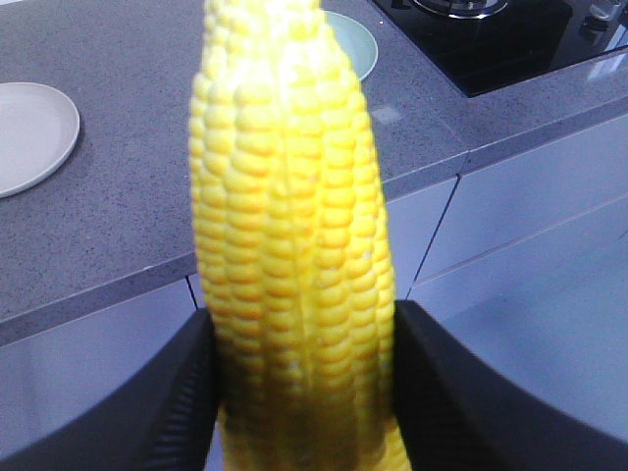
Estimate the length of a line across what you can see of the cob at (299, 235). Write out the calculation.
Physical size ≈ 3.9 cm
Edge pixels: (197, 246), (386, 226)
Size in the image = sqrt((386 - 197)^2 + (246 - 226)^2) = 190 px
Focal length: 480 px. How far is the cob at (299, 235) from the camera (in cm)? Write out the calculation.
Distance from the camera = focal length * physical size / size in the image = 480 * 3.9 / 190 = 9.9 cm
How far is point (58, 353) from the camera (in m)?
0.54
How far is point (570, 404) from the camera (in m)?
1.25
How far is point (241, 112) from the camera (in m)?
0.09
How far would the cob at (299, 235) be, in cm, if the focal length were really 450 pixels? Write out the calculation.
Distance from the camera = focal length * physical size / size in the image = 450 * 3.9 / 190 = 9.2 cm
